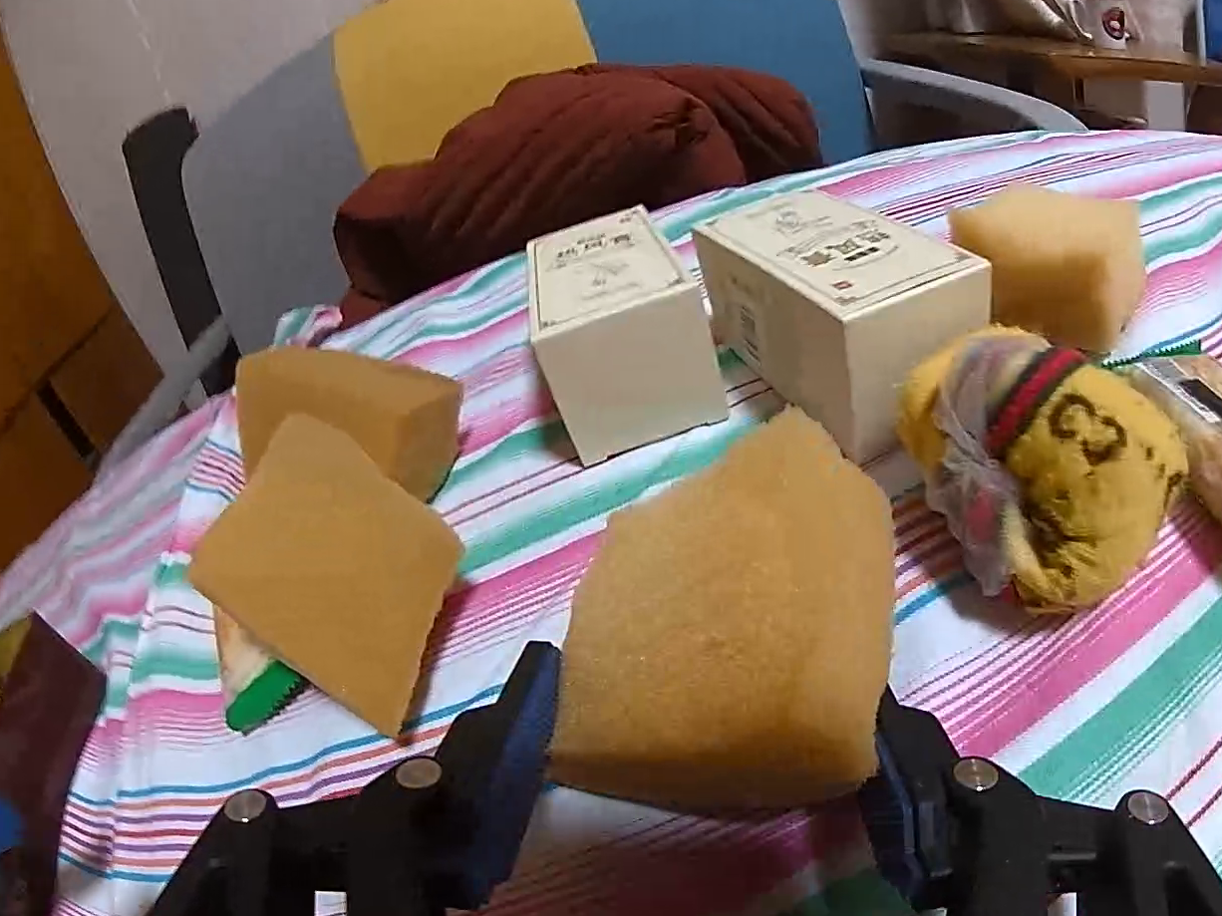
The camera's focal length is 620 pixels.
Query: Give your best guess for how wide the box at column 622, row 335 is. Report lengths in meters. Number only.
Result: 0.05
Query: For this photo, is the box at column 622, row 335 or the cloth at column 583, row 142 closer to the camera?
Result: box
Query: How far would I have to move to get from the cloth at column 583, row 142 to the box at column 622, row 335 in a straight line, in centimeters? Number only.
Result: 37
